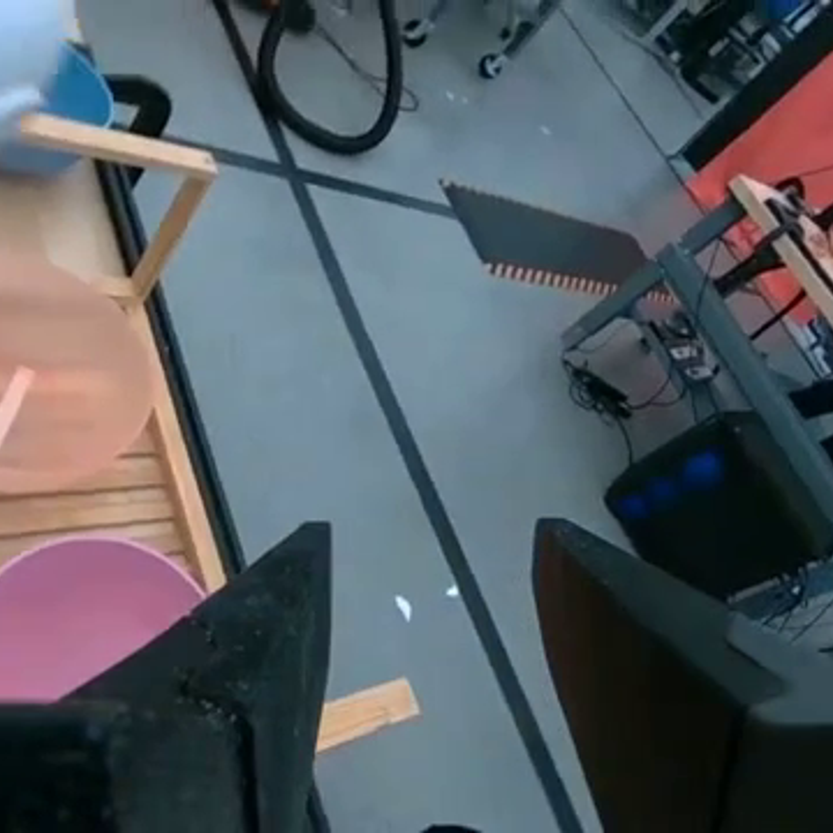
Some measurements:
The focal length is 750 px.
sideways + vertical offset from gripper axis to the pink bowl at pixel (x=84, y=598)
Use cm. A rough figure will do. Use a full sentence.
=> It's 17 centimetres to the left and 20 centimetres down in the gripper's frame.
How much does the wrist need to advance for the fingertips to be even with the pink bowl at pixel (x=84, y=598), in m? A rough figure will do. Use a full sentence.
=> The forward offset of the pink bowl at pixel (x=84, y=598) from the gripper's fingertips along the gripper's pointing direction is 0.28 metres.
